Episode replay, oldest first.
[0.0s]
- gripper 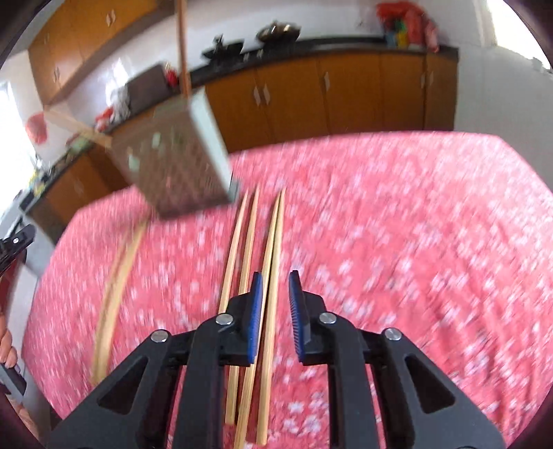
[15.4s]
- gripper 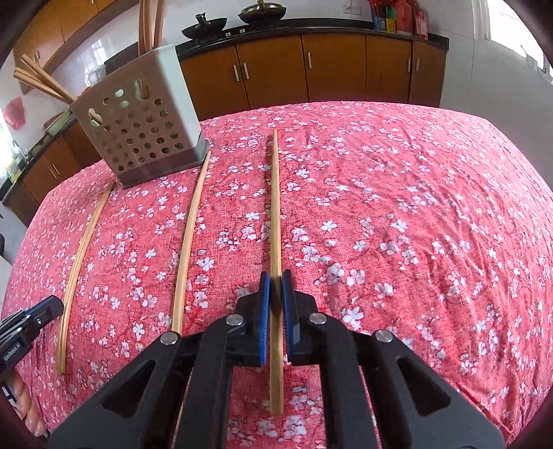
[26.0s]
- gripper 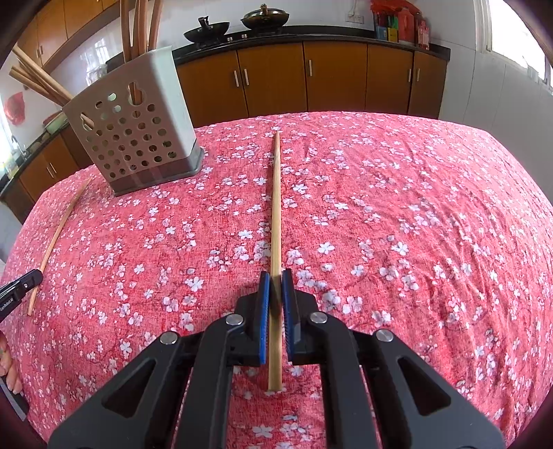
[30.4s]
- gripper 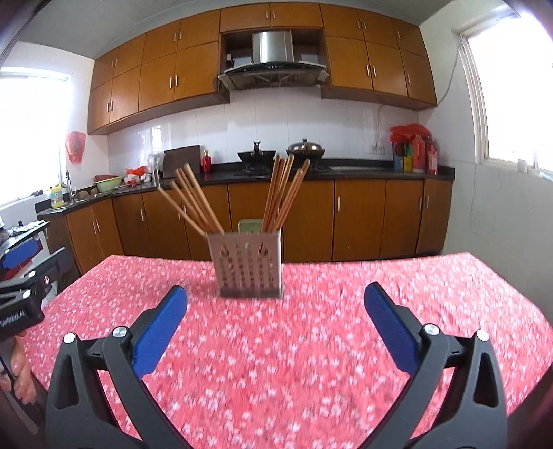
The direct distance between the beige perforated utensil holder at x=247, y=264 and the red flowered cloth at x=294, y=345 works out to 0.170 m.
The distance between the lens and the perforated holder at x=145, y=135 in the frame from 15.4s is 0.187 m.
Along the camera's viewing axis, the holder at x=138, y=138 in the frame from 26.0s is 0.175 m out.
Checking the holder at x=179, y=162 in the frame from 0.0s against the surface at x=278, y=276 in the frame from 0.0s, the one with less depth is the surface at x=278, y=276 in the frame from 0.0s.
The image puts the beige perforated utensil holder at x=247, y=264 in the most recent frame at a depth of 0.390 m.
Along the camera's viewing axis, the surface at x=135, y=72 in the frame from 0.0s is 1.259 m out.
